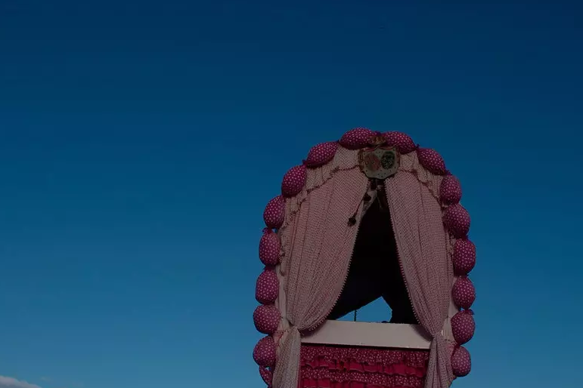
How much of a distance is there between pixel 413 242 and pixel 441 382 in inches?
62.0

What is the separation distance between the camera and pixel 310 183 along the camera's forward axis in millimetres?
8233

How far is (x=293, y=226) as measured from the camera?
8.08m

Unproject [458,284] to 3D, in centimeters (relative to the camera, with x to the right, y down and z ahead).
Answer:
(186, 101, 782)

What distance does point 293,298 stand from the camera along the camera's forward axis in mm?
7700

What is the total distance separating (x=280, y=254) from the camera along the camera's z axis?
7.92 meters

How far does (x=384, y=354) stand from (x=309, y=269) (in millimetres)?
1236

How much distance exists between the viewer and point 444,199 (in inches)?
322

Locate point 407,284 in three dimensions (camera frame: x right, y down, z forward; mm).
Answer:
(1284, 1008, 7764)

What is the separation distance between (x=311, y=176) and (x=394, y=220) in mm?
1072

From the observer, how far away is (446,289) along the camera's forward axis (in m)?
7.79

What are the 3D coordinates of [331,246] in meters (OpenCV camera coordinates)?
(0.45, 0.59, 7.94)

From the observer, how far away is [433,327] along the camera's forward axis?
756 cm

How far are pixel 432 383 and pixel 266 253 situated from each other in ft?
7.41

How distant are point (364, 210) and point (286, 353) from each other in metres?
1.92

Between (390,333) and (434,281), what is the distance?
750mm

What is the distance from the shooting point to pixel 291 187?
8.13 metres

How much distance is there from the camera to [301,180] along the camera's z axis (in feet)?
26.7
